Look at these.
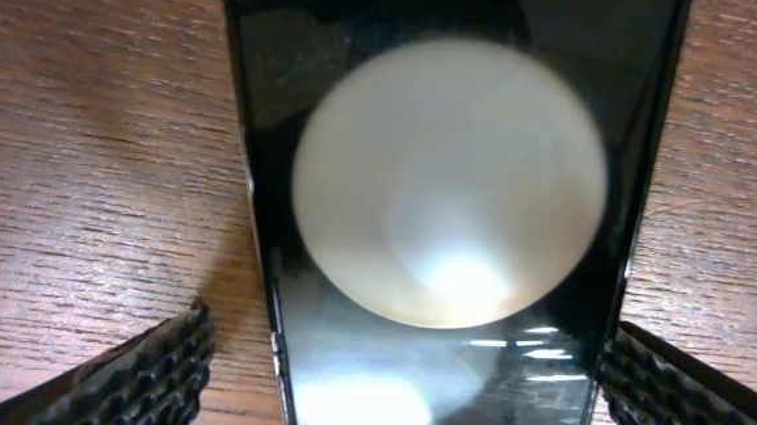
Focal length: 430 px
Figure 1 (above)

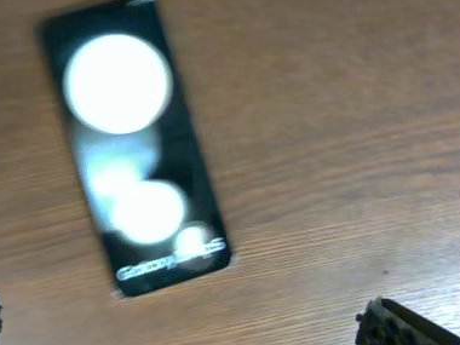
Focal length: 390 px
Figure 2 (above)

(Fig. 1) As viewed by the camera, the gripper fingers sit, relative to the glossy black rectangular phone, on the left.
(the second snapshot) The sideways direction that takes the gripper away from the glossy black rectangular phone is right.
